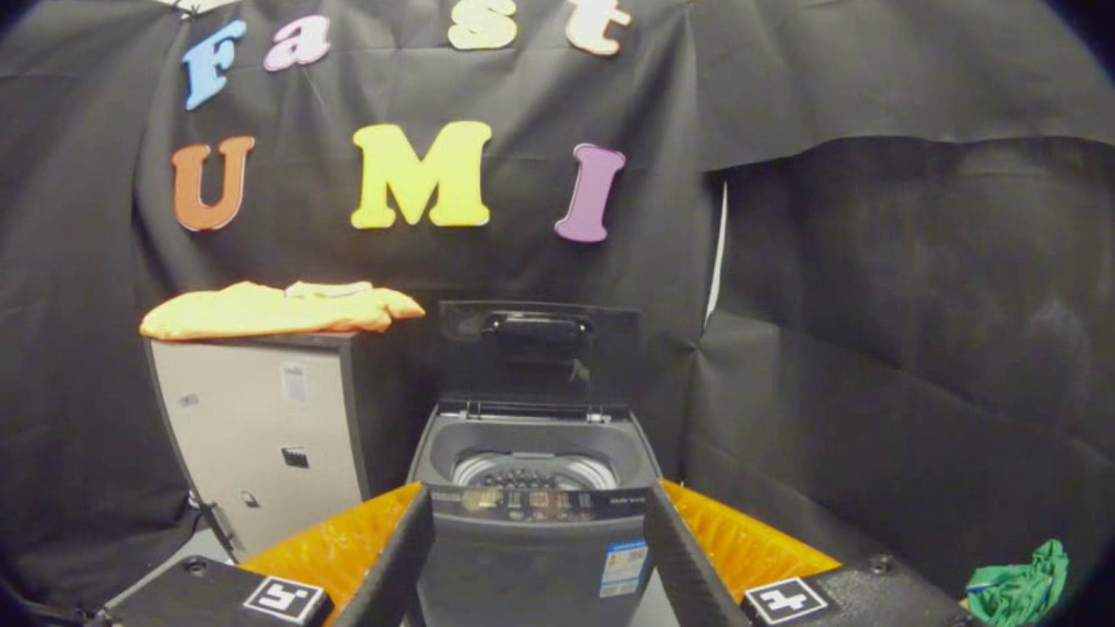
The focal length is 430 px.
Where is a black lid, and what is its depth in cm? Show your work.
Position in the image: (550, 354)
Edges: (444, 348), (639, 360)
Size in the image = √((639 − 444)² + (360 − 348)²) = 195 px
True size ≈ 37.2 cm
Distance = focal length × true size / size in the image = 430 × 37.2 / 195 = 82.0 cm
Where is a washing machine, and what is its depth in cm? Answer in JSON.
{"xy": [538, 472], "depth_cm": 77.4}
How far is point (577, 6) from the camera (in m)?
0.891
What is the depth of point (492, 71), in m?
0.985
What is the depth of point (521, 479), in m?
0.757
